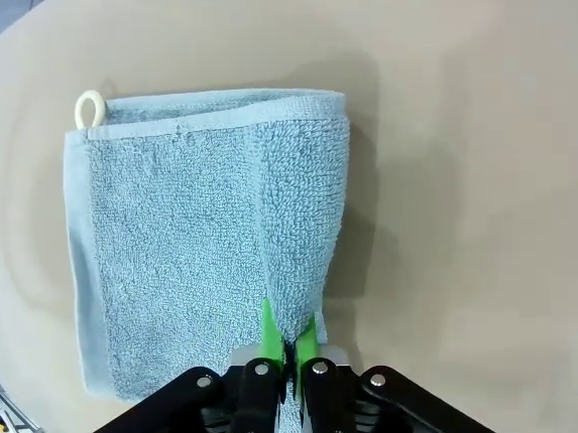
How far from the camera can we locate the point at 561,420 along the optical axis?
13.2cm

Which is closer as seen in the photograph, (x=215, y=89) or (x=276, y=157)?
(x=276, y=157)

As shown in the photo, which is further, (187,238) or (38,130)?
(38,130)

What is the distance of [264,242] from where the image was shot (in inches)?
5.34

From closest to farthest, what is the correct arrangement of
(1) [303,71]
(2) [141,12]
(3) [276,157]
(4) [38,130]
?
(3) [276,157] → (1) [303,71] → (2) [141,12] → (4) [38,130]

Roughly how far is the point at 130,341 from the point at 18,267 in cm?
24.3

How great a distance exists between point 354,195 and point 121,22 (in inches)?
6.74

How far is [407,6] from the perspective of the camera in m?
0.125

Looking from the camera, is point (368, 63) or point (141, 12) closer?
point (368, 63)

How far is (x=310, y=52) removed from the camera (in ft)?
0.481

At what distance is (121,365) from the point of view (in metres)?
0.190

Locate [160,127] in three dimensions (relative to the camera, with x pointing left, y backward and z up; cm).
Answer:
(6.0, -16.2, 4.2)

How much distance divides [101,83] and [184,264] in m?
0.131

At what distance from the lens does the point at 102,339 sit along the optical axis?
192 millimetres

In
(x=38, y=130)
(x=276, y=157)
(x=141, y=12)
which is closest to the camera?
(x=276, y=157)

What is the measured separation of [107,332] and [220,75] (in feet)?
0.517

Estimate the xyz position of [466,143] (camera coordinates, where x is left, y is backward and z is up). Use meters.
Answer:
(-0.070, -0.130, 0.029)

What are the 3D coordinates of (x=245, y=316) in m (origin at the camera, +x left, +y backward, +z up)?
(0.020, -0.167, -0.047)

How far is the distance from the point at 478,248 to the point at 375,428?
85 mm

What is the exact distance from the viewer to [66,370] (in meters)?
0.331

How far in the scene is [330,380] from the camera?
0.094 m

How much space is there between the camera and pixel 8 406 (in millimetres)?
1264

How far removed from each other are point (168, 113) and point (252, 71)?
0.046 metres
